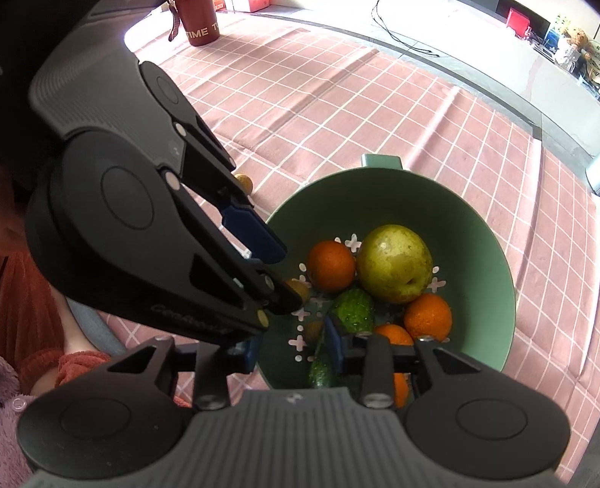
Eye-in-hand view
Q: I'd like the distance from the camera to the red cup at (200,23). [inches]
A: 16.5 in
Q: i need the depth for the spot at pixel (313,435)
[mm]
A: 45 mm
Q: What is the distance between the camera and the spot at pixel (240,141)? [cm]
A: 32.9 cm
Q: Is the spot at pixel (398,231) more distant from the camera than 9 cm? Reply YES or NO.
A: YES
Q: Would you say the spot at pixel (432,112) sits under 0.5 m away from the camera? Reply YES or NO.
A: YES
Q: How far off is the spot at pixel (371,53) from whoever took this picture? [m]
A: 0.417 m
